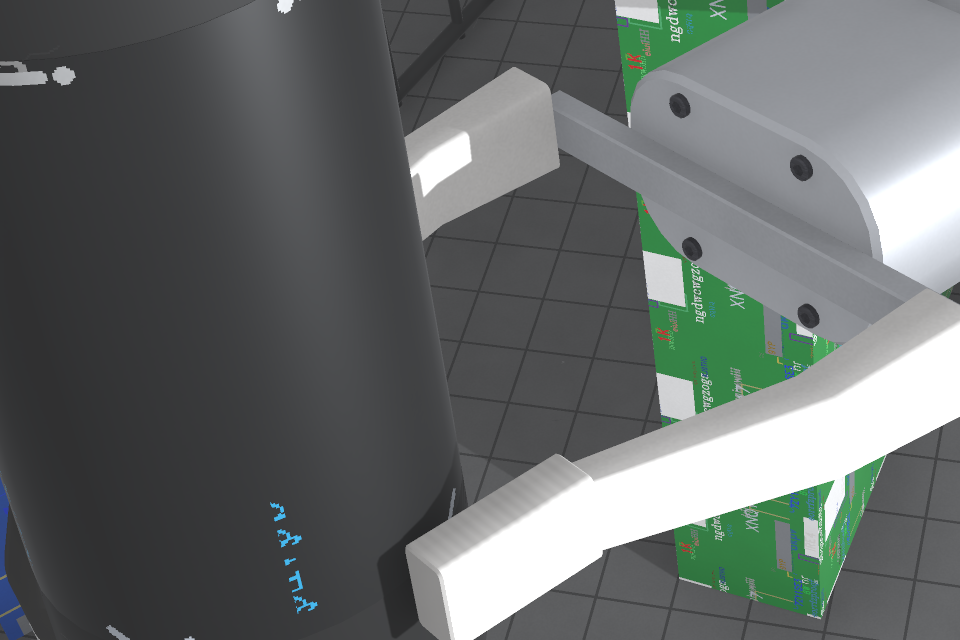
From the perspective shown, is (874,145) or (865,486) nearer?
(874,145)

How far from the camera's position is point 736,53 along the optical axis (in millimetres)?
433

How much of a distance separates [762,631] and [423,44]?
0.359 m

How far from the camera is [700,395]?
0.709 meters

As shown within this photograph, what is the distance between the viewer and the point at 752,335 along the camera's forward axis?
67.5 centimetres

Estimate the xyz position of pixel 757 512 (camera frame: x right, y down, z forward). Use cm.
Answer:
(9.5, 6.6, 74.4)

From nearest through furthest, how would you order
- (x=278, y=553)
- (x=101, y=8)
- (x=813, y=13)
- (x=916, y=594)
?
1. (x=101, y=8)
2. (x=278, y=553)
3. (x=813, y=13)
4. (x=916, y=594)

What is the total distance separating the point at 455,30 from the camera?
1004mm

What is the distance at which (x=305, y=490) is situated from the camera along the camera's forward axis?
33.4 cm

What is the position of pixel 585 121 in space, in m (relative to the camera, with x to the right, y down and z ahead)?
(0.022, -0.041, 0.454)

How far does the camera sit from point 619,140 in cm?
44.7

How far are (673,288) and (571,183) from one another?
0.272 meters

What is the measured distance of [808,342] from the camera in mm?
666

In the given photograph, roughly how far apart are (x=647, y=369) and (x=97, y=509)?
54.6 cm

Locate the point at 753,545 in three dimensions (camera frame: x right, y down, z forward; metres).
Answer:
(0.095, 0.079, 0.760)

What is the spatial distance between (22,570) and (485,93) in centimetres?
26.5

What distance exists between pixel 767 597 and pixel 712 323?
14.5cm

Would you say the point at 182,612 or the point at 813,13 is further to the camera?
the point at 813,13

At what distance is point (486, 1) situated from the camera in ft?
3.334

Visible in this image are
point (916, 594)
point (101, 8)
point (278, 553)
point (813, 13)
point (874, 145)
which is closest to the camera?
point (101, 8)

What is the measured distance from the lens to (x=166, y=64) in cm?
28.7

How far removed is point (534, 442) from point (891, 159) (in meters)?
0.454
